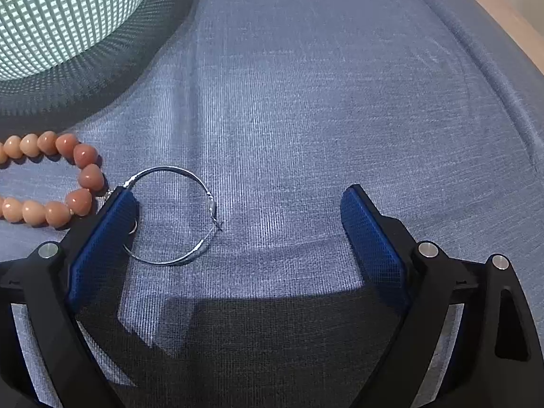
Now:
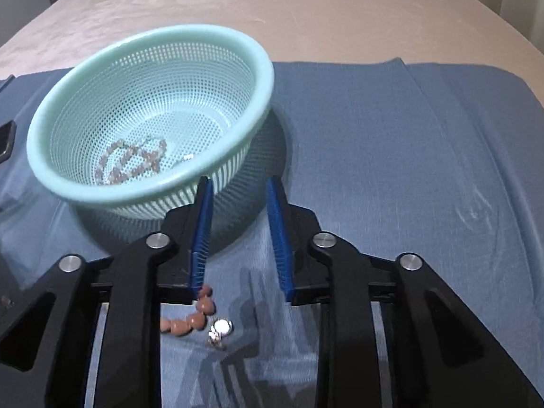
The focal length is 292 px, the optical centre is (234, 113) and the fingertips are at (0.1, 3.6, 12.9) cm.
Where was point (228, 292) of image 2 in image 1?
[123, 157]
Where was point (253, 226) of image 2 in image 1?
[151, 65]
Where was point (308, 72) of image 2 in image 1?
out of view
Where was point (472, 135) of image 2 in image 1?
out of view
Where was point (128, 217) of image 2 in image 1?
[3, 80]
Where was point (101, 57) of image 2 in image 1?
out of view
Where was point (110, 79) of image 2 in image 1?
out of view
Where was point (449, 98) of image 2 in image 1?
out of view
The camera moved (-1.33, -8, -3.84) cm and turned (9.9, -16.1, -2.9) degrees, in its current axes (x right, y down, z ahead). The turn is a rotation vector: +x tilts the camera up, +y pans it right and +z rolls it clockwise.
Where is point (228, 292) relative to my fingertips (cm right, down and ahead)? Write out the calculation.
In image 1: (123, 157)
Lens distortion: too large to triangulate
Estimated depth ≈ 16.5 cm
Right of the camera ≈ -0.4 cm
Down from the camera ≈ 11.7 cm
From the fingertips = (right, down, depth) − fingertips = (-0.4, 11.7, 16.5) − (0.1, 3.6, 12.9) = (-0.5, 8.1, 3.6) cm
Between the fingers? no
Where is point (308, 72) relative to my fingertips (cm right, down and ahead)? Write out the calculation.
In image 1: out of view, so can't triangulate
Estimated depth ≈ 32.1 cm
Right of the camera ≈ 8.4 cm
Down from the camera ≈ -4.6 cm
From the fingertips = (right, down, depth) − fingertips = (8.4, -4.6, 32.1) − (0.1, 3.6, 12.9) = (8.3, -8.2, 19.2) cm
Between the fingers? no
